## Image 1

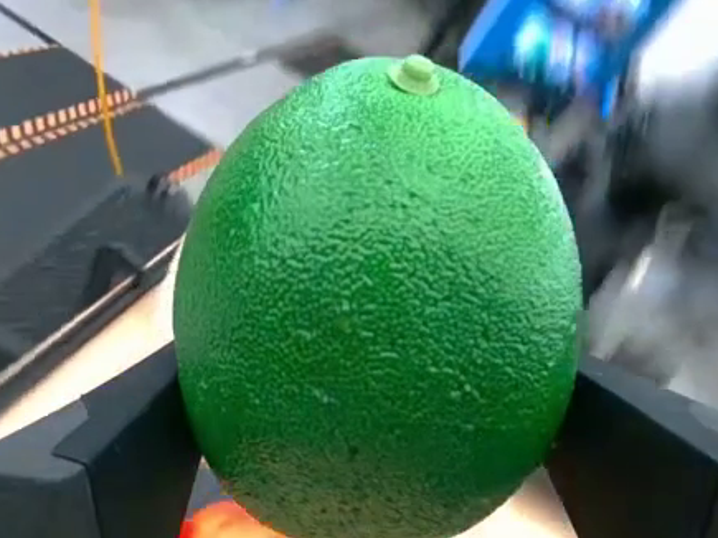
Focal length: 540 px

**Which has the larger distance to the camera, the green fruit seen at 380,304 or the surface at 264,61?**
The surface at 264,61 is the more distant one.

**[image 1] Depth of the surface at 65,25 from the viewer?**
Estimated at 9.1 ft.

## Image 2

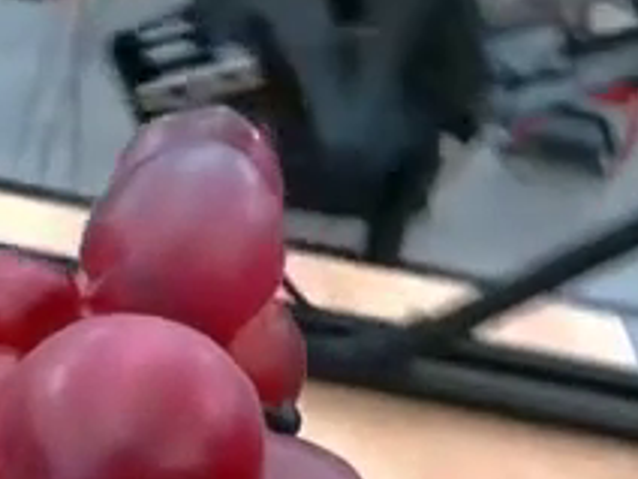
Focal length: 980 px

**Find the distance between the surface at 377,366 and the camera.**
That's 2.3 ft.

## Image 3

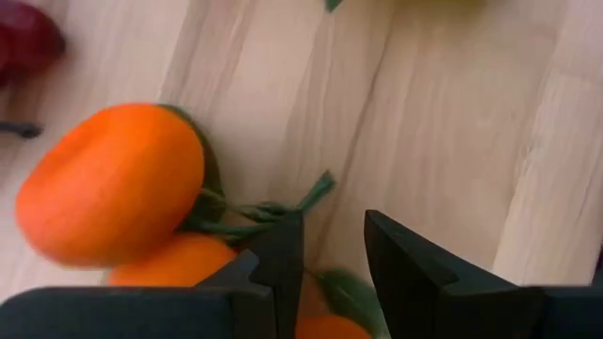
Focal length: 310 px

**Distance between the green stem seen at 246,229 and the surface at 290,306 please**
Straight line: 0.1 ft.

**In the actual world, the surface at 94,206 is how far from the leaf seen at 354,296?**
0.3 ft or so.

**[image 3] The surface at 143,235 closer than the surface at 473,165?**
Yep.

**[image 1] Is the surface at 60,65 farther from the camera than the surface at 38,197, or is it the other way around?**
The surface at 60,65, I'd say.

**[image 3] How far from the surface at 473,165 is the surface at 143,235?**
Roughly 0.4 ft.

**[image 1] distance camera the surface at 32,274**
Somewhere near 3.1 ft.

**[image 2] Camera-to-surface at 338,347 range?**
I'd estimate 2.3 ft.

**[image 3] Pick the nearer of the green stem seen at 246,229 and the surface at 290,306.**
The nearer one is the surface at 290,306.

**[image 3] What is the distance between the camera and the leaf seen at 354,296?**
About 0.4 ft from the camera.

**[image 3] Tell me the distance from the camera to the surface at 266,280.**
0.2 ft.

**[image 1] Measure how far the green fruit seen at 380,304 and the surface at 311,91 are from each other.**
About 0.1 ft apart.

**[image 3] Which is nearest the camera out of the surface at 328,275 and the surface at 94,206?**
The surface at 94,206 is the nearer one.

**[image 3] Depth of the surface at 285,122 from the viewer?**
0.4 ft.

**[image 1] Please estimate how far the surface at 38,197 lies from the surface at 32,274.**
Just about 3.5 ft.

